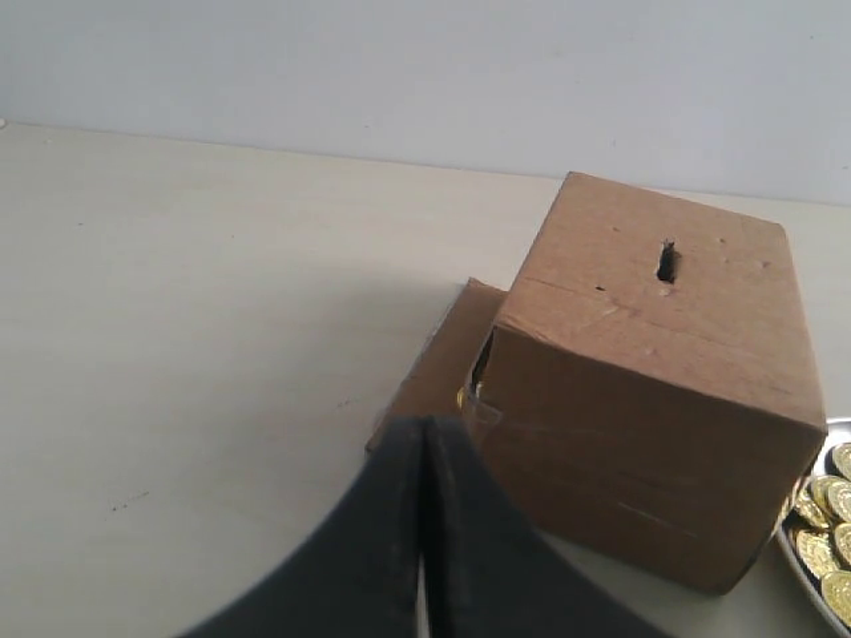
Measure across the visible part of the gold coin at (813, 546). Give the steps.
Real size ≈ 2.2 cm
Opposite edges: (808, 531), (824, 574)
Size in pixels = √((824 − 808)² + (574 − 531)²) = 46 px
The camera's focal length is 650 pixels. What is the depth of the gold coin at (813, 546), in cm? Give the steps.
Depth = focal length × real size / size in pixels = 650 × 2.2 / 46 = 31.1 cm
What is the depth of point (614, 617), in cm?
6.2
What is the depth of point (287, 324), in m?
0.44
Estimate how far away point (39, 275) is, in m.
0.46
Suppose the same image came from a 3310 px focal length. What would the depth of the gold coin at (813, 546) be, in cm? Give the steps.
Depth = focal length × real size / size in pixels = 3310 × 2.2 / 46 = 158.3 cm
